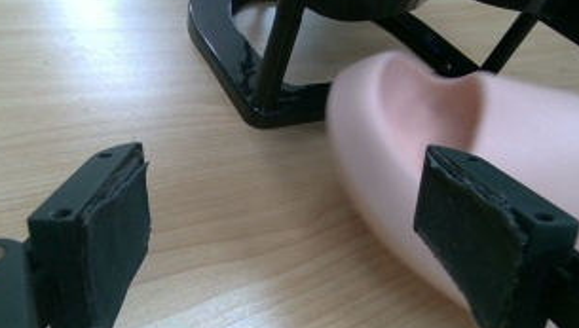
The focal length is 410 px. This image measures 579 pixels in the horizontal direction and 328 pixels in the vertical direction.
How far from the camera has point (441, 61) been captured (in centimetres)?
41.6

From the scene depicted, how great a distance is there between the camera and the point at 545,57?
1.765 feet

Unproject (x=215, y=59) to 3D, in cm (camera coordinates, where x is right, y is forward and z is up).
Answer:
(-5.6, 30.5, 7.7)

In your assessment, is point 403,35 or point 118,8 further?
point 403,35

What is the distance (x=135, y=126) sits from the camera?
0.249 meters

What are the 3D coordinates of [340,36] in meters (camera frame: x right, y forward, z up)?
(0.049, 0.415, 0.125)

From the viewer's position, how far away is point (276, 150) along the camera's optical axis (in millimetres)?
271

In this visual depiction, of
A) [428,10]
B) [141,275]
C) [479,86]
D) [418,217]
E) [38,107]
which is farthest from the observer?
[428,10]

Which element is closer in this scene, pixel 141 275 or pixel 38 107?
pixel 141 275

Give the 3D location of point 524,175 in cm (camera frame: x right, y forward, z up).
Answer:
(10.9, 20.1, -0.6)

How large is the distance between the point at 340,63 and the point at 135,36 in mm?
177

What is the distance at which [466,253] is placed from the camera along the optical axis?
0.305 ft

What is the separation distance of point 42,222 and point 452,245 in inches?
3.41

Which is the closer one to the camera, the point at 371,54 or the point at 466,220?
the point at 466,220

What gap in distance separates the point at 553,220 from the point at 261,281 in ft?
0.476

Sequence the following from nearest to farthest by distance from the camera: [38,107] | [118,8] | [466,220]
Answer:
[466,220]
[38,107]
[118,8]

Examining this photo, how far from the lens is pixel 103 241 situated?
77 mm

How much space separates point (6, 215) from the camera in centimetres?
18.3

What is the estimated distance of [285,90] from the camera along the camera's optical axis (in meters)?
0.299

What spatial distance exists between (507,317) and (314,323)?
0.408ft

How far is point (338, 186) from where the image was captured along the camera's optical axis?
0.263 m

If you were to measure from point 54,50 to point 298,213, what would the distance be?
0.677ft

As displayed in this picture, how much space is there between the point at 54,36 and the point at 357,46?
0.268 metres
